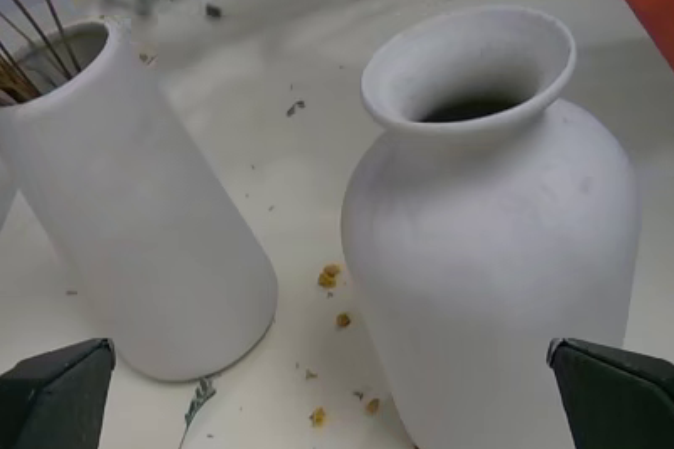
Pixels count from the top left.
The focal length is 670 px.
To reach the short round-shouldered white vase at (491, 217), the tall vase at (118, 184) would have to move horizontally in the image, toward the right.
the depth move for the tall vase at (118, 184) to reach the short round-shouldered white vase at (491, 217), relative to the camera, is closer
